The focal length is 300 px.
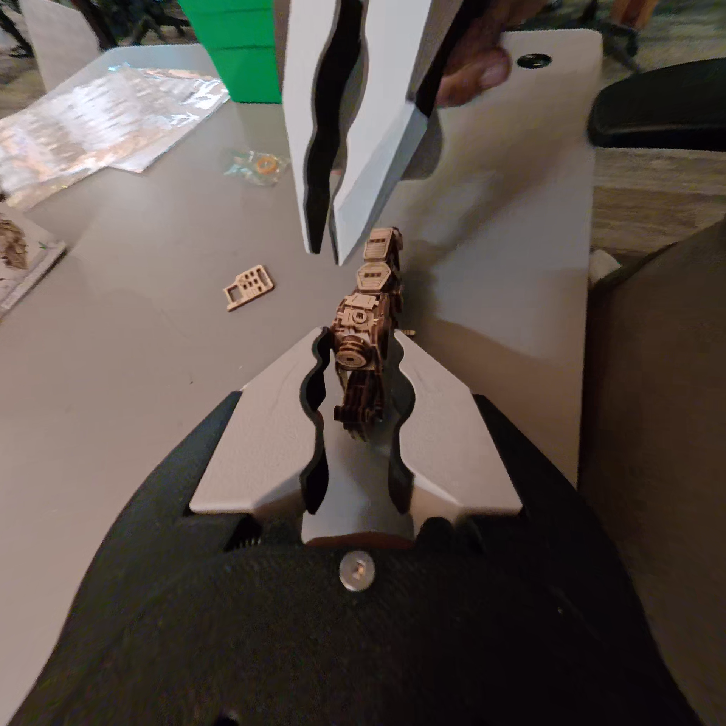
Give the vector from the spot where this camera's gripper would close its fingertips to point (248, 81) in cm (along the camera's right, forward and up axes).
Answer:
(-13.0, 19.4, 30.6)

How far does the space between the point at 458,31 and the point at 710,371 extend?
0.16 metres

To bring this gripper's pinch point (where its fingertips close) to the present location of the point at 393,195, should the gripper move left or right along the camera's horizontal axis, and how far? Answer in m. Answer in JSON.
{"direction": "right", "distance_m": 0.026}

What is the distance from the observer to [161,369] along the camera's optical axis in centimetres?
20.9

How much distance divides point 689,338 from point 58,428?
0.36 metres

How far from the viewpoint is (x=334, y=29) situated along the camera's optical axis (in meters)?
0.11

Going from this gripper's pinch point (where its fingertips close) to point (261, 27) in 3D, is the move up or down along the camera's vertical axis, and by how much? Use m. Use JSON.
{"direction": "up", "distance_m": 0.310}

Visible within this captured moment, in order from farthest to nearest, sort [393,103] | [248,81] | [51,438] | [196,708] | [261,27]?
[248,81] > [261,27] > [51,438] > [393,103] > [196,708]

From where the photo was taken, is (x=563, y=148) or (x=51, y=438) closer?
(x=51, y=438)

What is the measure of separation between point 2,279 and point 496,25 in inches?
15.35

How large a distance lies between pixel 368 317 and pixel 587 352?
0.14 m

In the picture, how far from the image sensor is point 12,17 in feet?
10.43

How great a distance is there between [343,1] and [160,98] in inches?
18.10

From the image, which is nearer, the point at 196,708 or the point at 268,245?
the point at 196,708

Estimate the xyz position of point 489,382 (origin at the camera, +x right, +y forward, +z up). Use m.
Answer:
(0.072, 0.175, -0.011)

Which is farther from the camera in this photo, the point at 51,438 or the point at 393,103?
the point at 51,438

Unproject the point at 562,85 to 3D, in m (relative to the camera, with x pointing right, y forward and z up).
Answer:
(0.196, 0.300, 0.273)

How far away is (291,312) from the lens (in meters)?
0.22

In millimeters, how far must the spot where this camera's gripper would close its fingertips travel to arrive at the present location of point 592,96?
345

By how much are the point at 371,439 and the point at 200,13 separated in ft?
1.44

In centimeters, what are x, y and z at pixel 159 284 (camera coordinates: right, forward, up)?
(-16.5, 24.7, 6.4)

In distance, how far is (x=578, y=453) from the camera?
15.7cm

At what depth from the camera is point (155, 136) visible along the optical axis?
362 millimetres

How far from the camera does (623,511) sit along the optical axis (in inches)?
5.04

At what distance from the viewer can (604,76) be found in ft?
5.11

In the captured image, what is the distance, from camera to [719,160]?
1.23 metres

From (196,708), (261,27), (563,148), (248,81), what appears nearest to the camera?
(196,708)
